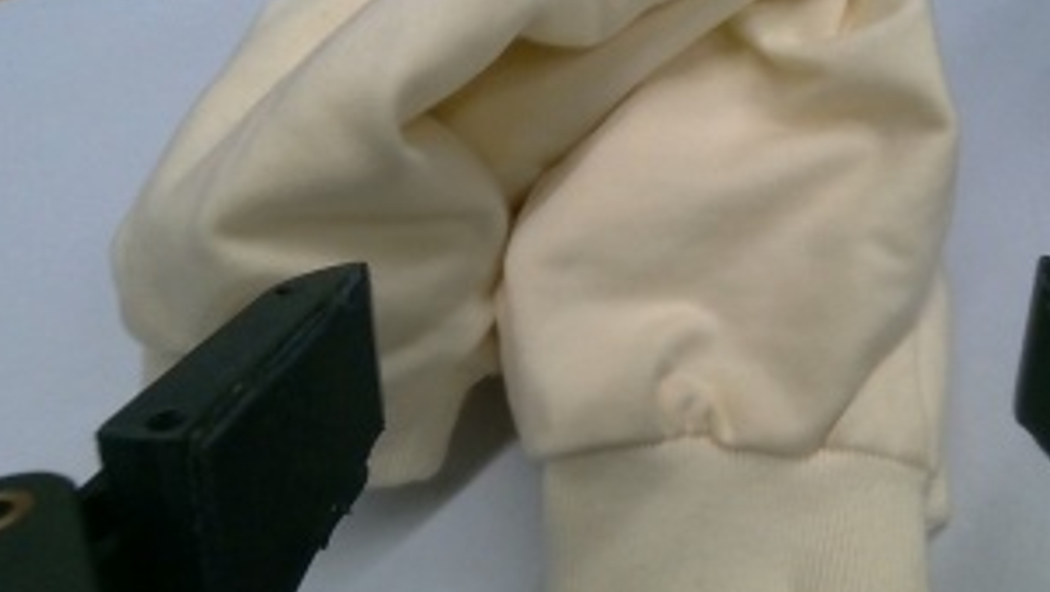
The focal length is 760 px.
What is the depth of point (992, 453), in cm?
20.6
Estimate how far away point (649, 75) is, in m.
0.180
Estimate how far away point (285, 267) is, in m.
0.134
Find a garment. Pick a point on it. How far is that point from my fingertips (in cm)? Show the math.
Where the fingertips would meet: at (685, 303), depth ≈ 11.4 cm
Garment: at (596, 113), depth ≈ 17.7 cm
Ahead = object depth − fingertip depth = 17.7 − 11.4 = 6.3 cm
Right of the fingertips ≈ -1.5 cm
Down from the fingertips ≈ -4.0 cm
Total distance = √(ahead² + right² + down²) = √(6.3² + (-1.5)² + (-4.0)²) = 7.6 cm
